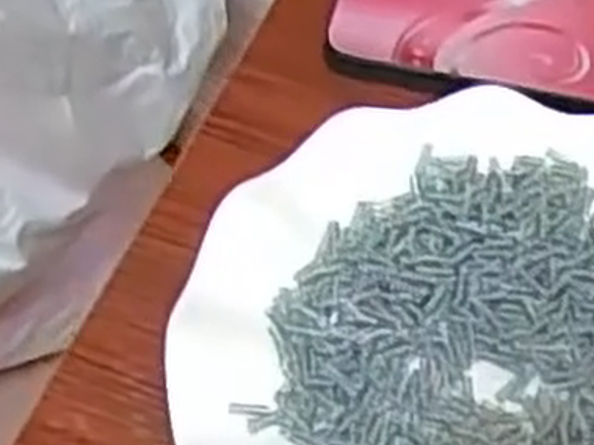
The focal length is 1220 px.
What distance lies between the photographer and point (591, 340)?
36.2 centimetres

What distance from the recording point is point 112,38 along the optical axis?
2.300 ft

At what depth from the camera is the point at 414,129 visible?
0.401 metres

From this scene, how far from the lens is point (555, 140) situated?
0.397 metres

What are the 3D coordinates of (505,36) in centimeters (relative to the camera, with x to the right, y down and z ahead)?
(7.5, -6.6, 43.3)

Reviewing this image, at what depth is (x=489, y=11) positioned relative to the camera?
17.28 inches

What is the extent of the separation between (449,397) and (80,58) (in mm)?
416

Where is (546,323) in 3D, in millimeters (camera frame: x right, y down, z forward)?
(76, 31, 366)

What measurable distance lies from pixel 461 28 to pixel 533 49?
27 millimetres

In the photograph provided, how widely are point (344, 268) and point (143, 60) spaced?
1.280 feet

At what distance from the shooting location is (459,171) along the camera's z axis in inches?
15.43

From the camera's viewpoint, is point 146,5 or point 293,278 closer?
point 293,278

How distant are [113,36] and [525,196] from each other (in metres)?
0.378

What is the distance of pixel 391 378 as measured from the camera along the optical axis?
0.359 meters

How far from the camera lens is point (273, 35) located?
0.447 meters

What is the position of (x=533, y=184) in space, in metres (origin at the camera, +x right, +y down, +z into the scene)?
(0.075, -0.012, 0.384)

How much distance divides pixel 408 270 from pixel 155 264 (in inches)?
3.30

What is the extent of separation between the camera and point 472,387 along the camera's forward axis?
362 mm

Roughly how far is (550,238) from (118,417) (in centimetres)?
14.4

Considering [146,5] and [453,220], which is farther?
[146,5]
